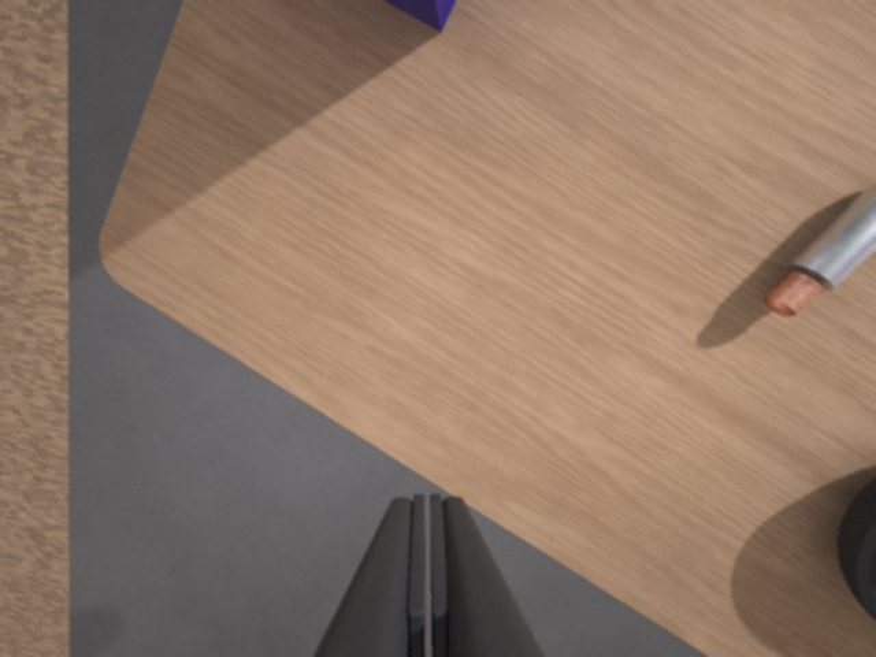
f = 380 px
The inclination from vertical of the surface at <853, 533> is 7°.
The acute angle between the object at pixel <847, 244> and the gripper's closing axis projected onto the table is 52°.
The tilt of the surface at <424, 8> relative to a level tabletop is 90°.
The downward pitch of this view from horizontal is 76°.
